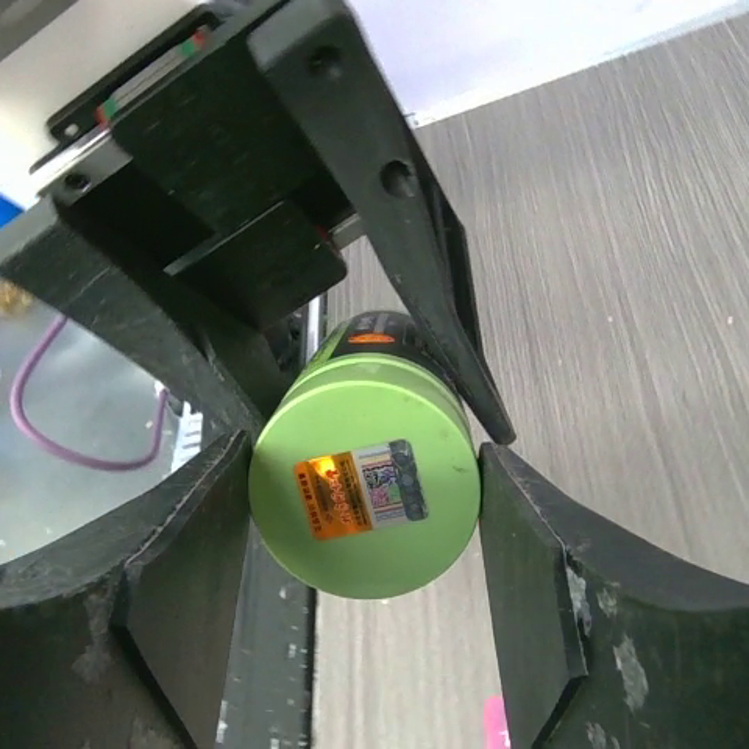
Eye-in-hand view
Estimate the label at (359, 487)'s real width, not how big it looks in the image.
The label at (359, 487): about 1.0 inches.

